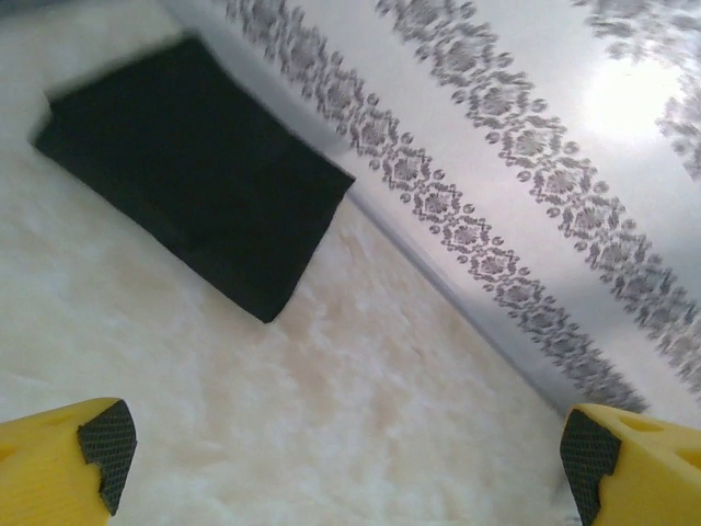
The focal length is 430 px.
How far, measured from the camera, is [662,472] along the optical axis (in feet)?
0.216

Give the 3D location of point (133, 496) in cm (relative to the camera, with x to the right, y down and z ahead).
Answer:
(-13.7, 15.0, 27.7)

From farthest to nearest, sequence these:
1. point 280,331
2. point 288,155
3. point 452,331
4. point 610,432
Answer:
point 452,331
point 288,155
point 280,331
point 610,432

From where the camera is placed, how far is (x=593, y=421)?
8.3cm

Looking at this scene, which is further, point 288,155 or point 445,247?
point 445,247

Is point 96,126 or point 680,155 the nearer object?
point 96,126

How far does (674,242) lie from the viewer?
475mm

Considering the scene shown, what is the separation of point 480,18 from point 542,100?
0.336ft

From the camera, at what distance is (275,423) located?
362mm

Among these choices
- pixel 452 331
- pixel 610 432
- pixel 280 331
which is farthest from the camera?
pixel 452 331

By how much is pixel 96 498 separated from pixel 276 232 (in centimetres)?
34.4

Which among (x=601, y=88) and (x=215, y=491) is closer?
(x=215, y=491)

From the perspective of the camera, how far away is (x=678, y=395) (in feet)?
1.972

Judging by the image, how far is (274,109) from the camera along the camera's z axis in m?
0.535

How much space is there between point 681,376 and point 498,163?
0.399m

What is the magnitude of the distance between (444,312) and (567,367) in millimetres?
225

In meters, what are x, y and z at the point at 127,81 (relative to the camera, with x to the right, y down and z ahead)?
(-0.193, -0.165, 0.381)

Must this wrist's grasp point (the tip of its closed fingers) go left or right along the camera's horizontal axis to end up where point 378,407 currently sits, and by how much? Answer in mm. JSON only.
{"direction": "right", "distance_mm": 35}

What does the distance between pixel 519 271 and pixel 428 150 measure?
20.3 centimetres

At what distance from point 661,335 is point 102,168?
659 millimetres

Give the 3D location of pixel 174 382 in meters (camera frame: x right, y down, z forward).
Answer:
(-0.127, 0.088, 0.324)

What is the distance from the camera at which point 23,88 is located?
34.4 cm

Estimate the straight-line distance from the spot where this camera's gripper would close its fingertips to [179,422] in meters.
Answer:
0.264

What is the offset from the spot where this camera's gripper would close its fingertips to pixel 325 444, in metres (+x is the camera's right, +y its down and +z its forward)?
(-0.016, 0.125, 0.291)

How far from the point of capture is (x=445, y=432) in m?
0.488

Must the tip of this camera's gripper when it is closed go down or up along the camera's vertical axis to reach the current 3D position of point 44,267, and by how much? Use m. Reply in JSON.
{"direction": "up", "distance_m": 0.033}

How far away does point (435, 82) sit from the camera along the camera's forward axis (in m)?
0.458
